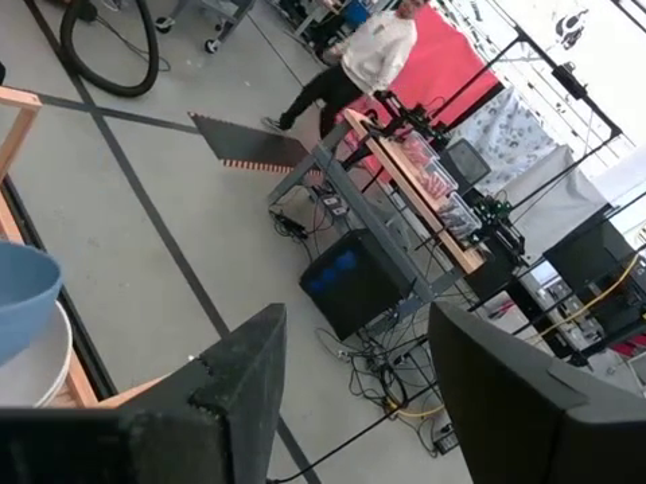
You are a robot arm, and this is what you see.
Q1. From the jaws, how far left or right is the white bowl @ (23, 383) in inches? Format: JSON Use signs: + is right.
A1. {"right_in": -10.4}

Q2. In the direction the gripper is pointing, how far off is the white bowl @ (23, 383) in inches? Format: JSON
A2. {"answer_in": 8.4}

